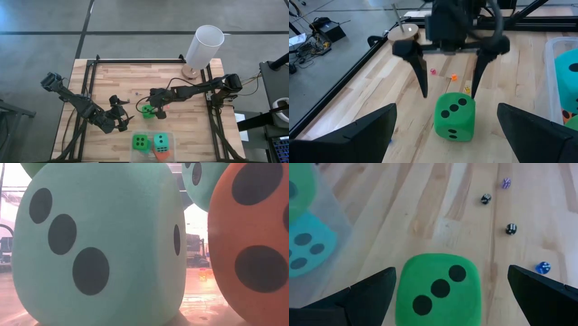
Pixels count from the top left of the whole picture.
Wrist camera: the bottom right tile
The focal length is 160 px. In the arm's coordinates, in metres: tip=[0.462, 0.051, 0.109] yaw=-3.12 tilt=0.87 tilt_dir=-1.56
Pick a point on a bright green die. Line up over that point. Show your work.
Bright green die: at (437, 293)
Spot straight below the gripper: (452, 289)
Gap right in the picture ≈ -0.013 m
Gap up in the picture ≈ -0.004 m
Picture right, in the arm's axes = (cos(yaw), sin(yaw)) = (cos(-3.12), sin(-3.12)) = (-1.000, -0.022)
Picture up, in the arm's axes = (-sin(yaw), cos(yaw)) = (0.022, -1.000)
Move = gap right · picture right + gap up · picture up = -0.013 · (-1.000, -0.022) + (-0.004) · (0.022, -1.000) = (0.013, 0.004) m
Target = tip + move = (0.462, 0.051) + (0.013, 0.004) = (0.475, 0.055) m
Length of the move = √(0.013² + 0.004²) = 0.014 m
Lined up before moving (within 0.02 m)? 0.014 < 0.02, so yes
